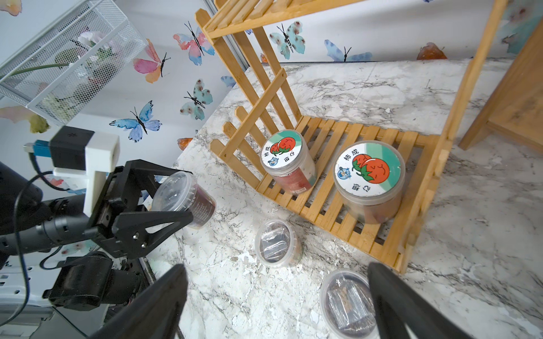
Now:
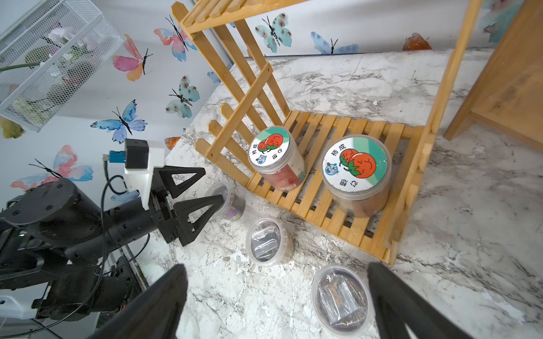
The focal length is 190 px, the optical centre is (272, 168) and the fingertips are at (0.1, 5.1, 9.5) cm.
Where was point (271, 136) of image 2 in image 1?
[283, 139]
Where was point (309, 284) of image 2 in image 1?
[317, 288]
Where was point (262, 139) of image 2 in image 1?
[275, 142]
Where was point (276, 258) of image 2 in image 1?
[284, 260]
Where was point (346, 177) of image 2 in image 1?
[358, 182]
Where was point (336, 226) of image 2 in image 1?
[345, 231]
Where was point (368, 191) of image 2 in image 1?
[380, 196]
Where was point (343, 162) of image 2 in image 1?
[355, 167]
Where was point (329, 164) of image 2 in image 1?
[341, 168]
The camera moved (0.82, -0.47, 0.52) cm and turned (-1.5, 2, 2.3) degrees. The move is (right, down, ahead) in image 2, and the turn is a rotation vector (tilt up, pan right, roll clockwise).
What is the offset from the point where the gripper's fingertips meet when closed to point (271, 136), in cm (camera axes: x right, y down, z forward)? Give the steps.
In image 1: (283, 139)
Lens distortion: small
With the camera's turn undone = (283, 139) rotated by (1.5, -2, -2.3) degrees = (275, 134)
Shift in x = 275 - 271 = 4 px, too small to triangulate
Estimated depth: about 33.2 cm
Right of the camera: about -0.2 cm
Down from the camera: about -5.2 cm
From the fingertips = (right, down, depth) - fingertips = (-0.2, -5.2, 33.2) - (0.1, 5.1, 9.5) = (-0.3, -10.3, 23.7) cm
Is that point where the fingertips would close? no
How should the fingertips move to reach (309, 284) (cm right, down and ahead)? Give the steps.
In image 1: (317, 288)
Lens distortion: small
With the camera's turn undone = (317, 288) rotated by (1.5, -2, -2.3) degrees = (314, 279)
Shift in x = 314 - 309 = 5 px, too small to triangulate
Estimated depth: about 30.0 cm
Right of the camera: about 5.8 cm
Down from the camera: about 17.1 cm
From the fingertips = (right, down, depth) - fingertips = (5.8, 17.1, 30.0) - (0.1, 5.1, 9.5) = (5.7, 12.0, 20.5) cm
Is that point where the fingertips would close? no
